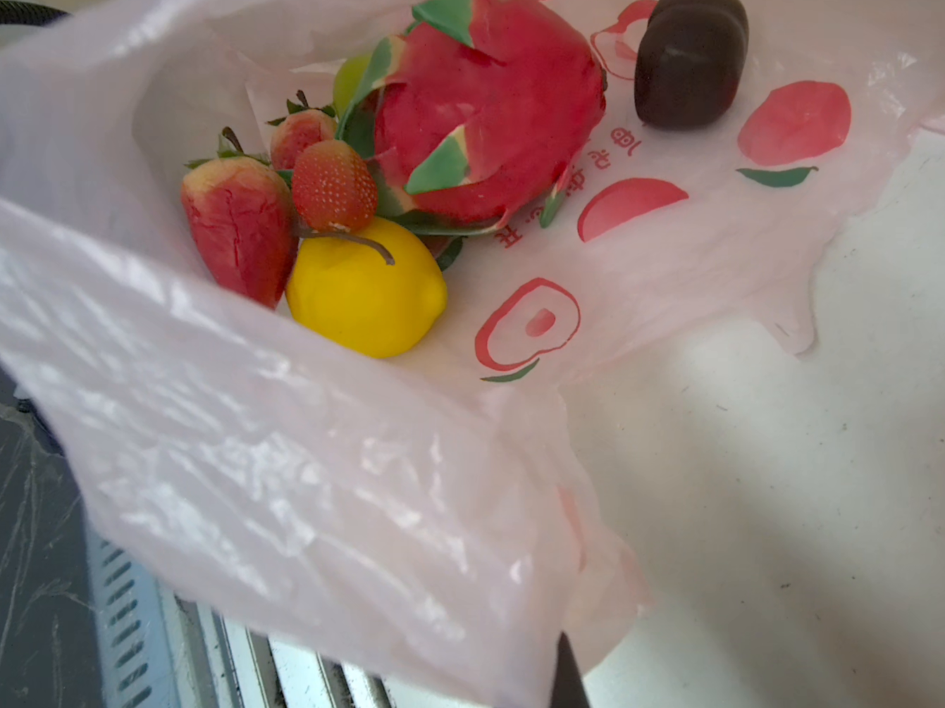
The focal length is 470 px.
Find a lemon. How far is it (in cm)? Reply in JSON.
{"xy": [363, 302], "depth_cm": 22.3}
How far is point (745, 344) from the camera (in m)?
0.220
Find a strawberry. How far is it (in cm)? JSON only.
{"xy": [330, 179], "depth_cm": 20.3}
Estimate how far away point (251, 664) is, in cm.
23.2
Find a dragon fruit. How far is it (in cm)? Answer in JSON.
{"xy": [490, 79], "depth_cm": 20.8}
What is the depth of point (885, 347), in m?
0.205
